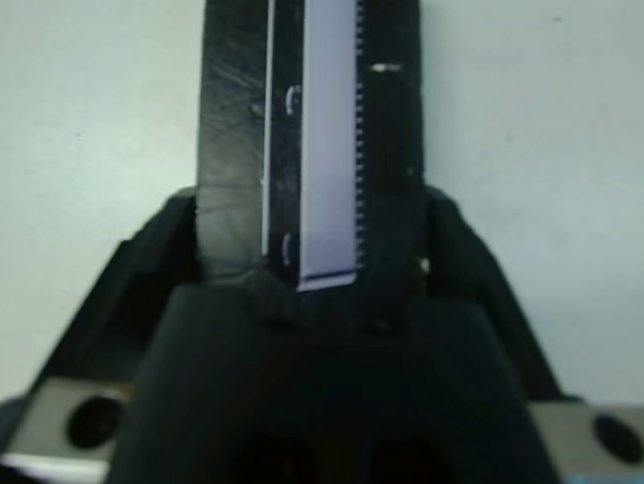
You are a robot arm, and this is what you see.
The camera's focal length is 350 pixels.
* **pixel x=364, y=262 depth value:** 8 cm.
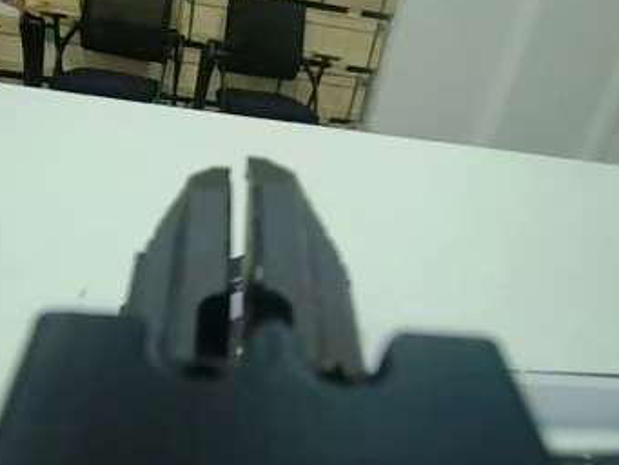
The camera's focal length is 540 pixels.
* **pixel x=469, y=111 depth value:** 311 cm.
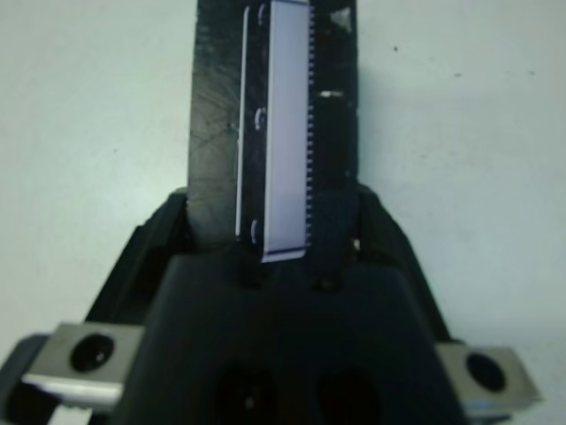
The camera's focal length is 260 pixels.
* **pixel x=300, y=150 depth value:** 9 cm.
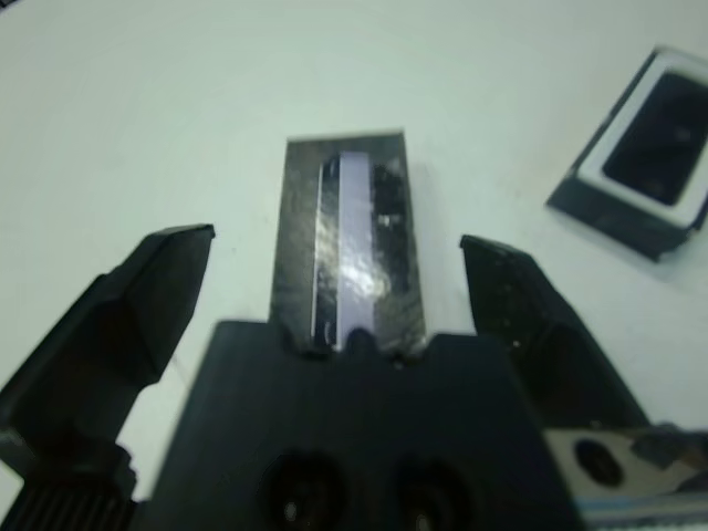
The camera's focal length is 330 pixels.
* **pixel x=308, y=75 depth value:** 22 cm.
